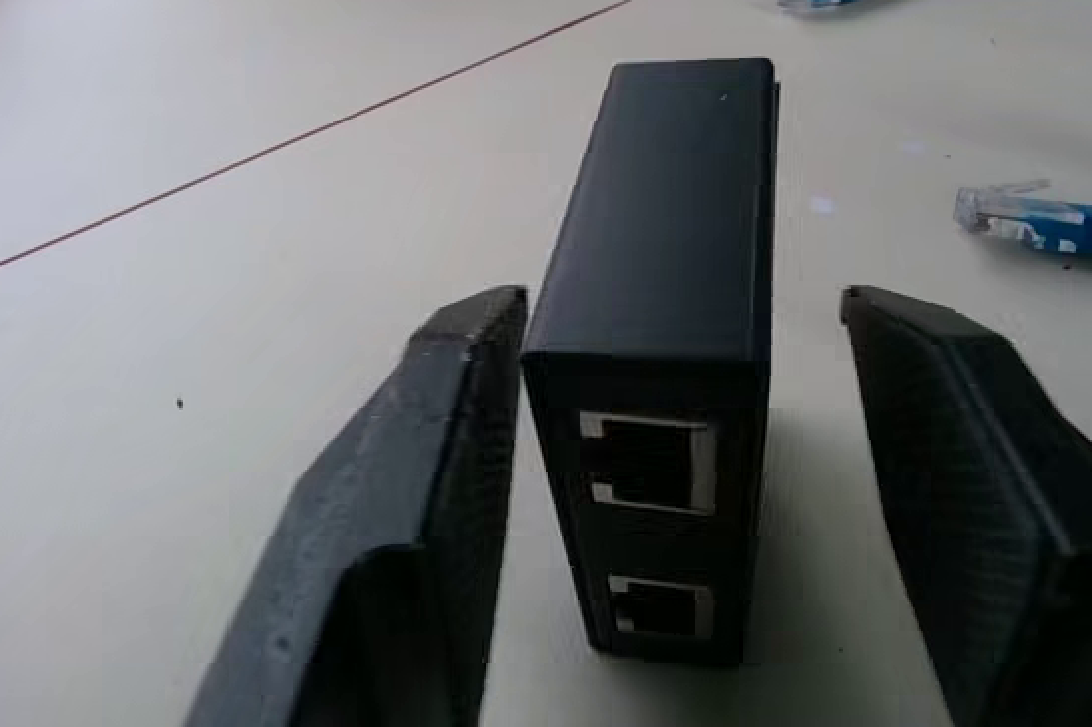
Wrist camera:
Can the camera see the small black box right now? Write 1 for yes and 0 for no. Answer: 1
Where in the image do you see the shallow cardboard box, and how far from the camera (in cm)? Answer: no shallow cardboard box in view
